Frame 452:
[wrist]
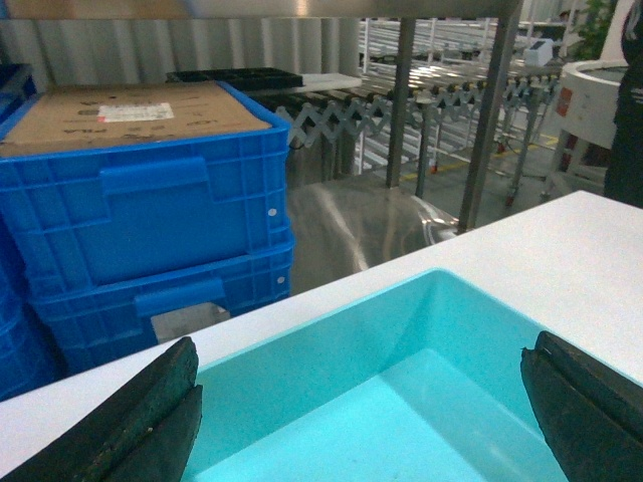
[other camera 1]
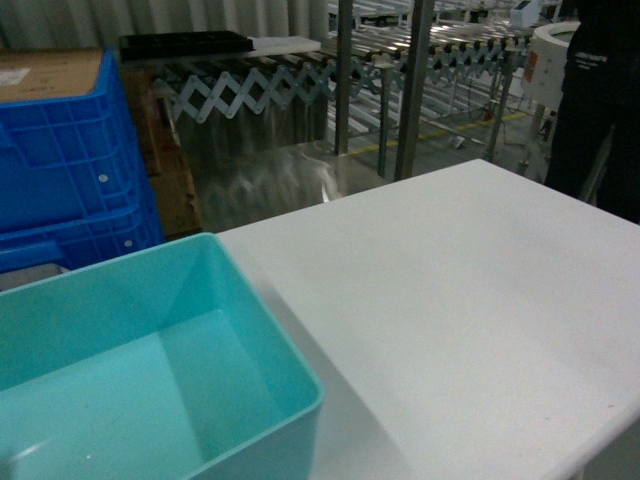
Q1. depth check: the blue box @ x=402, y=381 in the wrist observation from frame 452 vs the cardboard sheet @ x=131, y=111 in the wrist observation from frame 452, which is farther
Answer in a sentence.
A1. That's the cardboard sheet.

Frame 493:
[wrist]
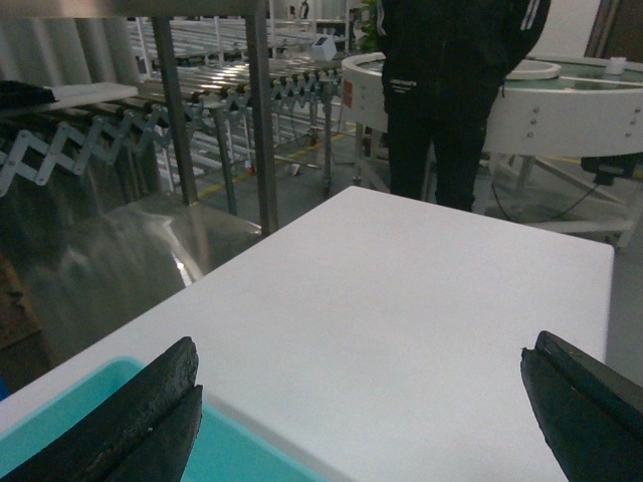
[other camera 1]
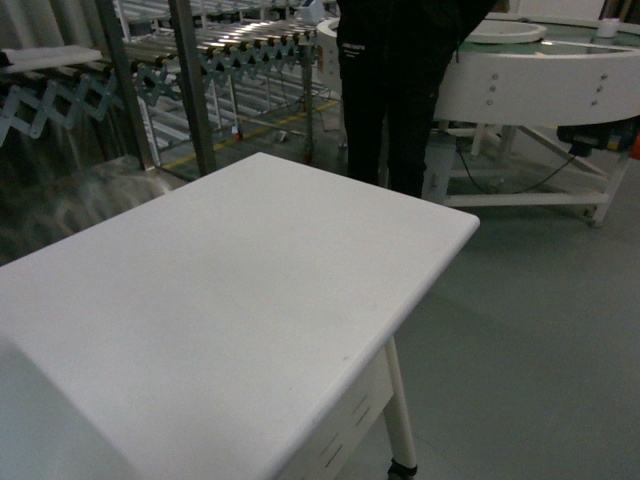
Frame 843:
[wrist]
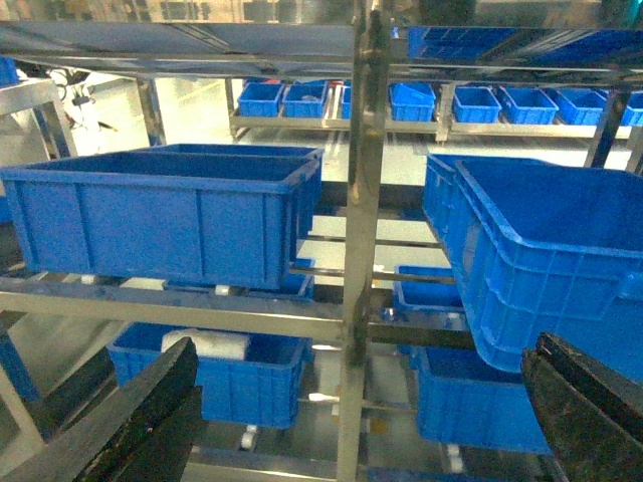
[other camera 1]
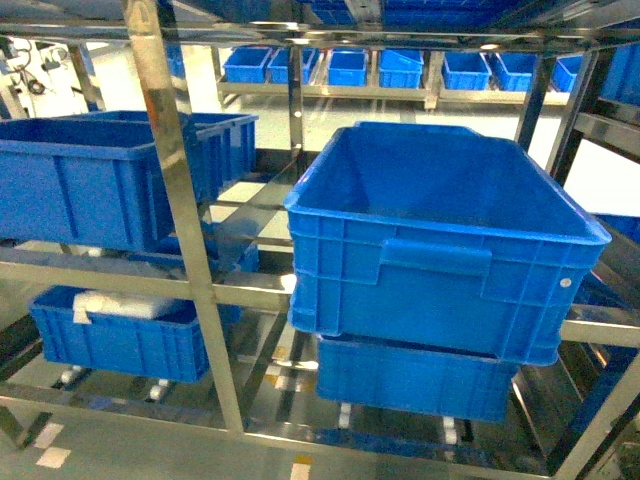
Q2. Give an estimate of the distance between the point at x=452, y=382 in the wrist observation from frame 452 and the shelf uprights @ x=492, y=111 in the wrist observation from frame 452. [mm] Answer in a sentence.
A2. I get 895 mm.

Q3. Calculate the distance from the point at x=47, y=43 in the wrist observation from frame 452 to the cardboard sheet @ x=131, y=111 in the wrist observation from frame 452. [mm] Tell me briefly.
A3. Roughly 1333 mm in a straight line.

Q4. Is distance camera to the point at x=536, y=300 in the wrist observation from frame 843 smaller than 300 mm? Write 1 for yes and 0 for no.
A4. 0

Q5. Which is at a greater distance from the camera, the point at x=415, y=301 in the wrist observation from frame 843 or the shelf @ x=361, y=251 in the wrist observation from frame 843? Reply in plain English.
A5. Probably the point at x=415, y=301 in the wrist observation from frame 843.

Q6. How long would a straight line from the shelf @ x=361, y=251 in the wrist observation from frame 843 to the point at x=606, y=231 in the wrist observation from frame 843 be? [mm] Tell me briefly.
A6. Just about 559 mm.

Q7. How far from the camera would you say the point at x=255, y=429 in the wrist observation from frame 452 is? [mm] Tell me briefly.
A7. Approximately 342 mm.

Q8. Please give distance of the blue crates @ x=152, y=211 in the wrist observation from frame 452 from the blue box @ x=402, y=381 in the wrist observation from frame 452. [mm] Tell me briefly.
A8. Just about 326 mm.

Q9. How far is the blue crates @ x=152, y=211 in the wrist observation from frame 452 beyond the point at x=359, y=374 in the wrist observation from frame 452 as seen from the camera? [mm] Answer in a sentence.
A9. The blue crates @ x=152, y=211 in the wrist observation from frame 452 is 59 mm farther back.

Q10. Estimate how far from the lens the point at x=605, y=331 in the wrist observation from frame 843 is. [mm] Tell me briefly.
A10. Maybe 432 mm.

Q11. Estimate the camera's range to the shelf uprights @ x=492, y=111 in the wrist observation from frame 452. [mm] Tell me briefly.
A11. Close to 1077 mm.

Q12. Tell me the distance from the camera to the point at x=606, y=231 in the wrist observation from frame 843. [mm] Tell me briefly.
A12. Somewhere near 782 mm.

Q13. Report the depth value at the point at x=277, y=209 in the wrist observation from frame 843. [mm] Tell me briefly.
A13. 591 mm or so.

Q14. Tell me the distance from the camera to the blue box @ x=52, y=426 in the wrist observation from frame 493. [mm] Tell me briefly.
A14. 283 mm or so.

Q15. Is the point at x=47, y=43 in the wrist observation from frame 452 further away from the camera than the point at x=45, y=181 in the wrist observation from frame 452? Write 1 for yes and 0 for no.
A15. 1

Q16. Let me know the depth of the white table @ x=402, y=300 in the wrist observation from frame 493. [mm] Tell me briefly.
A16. Looks like 536 mm.

